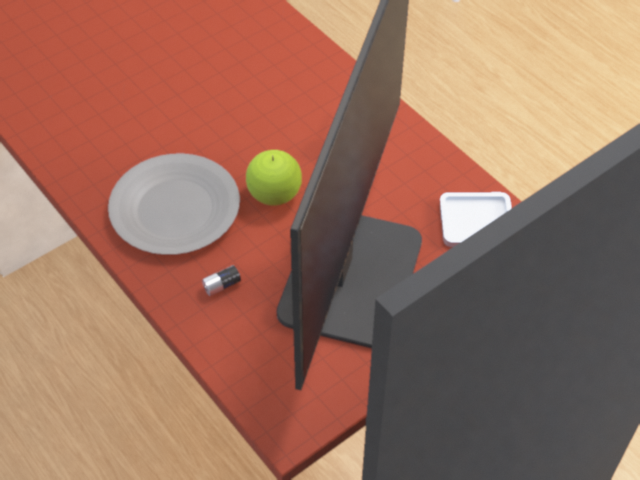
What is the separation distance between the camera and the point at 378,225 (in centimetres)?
157.6

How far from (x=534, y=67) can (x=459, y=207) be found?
1406mm

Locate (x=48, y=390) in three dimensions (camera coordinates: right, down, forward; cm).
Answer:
(-58.4, 32.4, 227.7)

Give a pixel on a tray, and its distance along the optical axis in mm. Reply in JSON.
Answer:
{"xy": [469, 213], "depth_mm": 1599}

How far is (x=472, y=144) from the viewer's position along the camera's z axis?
2719 millimetres

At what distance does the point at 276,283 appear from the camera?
4.997 feet

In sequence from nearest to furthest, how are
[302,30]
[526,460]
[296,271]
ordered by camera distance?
[296,271]
[526,460]
[302,30]

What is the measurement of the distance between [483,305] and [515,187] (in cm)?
177.8

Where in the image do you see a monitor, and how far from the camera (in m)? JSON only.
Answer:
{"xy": [343, 205], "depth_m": 1.284}

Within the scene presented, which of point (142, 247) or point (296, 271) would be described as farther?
point (142, 247)

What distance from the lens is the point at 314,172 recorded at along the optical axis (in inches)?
42.92

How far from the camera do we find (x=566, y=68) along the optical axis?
289.2 centimetres

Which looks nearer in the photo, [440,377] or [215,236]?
[440,377]

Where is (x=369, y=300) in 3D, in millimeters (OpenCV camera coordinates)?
(70, 85, 1493)

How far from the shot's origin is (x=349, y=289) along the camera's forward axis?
4.937 ft

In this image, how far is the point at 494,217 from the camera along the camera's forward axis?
62.79 inches

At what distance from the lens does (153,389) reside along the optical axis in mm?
2279

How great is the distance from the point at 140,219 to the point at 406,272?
0.41m

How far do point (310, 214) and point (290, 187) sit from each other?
0.48m
